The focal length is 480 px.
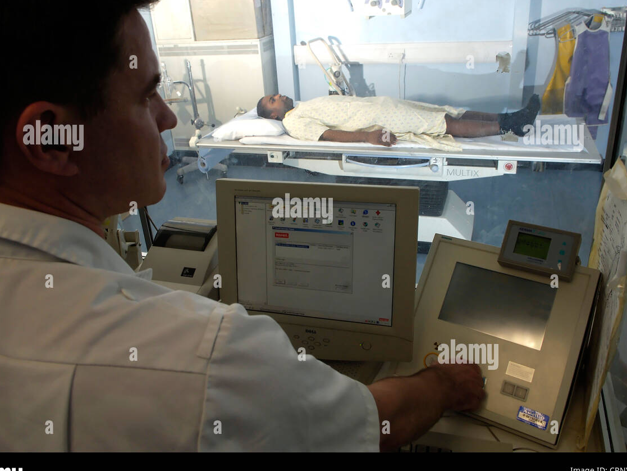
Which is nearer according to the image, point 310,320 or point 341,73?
point 310,320

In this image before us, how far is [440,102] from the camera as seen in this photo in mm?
2756

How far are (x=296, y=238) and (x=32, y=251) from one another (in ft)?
1.78

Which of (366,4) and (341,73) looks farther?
(341,73)

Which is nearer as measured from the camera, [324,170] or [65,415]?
[65,415]

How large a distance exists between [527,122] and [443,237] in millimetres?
1783

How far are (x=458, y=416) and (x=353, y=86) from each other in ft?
7.19

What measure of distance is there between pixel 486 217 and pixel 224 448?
239 cm

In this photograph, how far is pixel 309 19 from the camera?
2640 mm

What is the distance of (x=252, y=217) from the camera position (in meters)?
1.04

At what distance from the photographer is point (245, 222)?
41.3 inches

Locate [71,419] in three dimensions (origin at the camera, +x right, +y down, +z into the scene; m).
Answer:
(-0.26, 0.20, 0.51)

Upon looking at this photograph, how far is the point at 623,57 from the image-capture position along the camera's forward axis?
146 centimetres

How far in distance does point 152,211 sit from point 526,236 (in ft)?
7.00

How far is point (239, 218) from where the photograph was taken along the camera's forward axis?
41.3 inches

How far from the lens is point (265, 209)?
1028 millimetres

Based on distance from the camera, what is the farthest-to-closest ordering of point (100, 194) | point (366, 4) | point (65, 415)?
point (366, 4) → point (100, 194) → point (65, 415)

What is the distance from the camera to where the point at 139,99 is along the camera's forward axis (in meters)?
0.63

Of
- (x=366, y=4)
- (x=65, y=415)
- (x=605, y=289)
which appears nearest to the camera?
(x=65, y=415)

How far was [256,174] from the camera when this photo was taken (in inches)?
110

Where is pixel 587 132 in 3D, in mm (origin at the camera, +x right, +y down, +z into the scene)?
(1369, -513, 2421)

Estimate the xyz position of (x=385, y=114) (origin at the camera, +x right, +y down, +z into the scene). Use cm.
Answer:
(40, -67, 266)

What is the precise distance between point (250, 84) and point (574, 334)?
7.28 ft
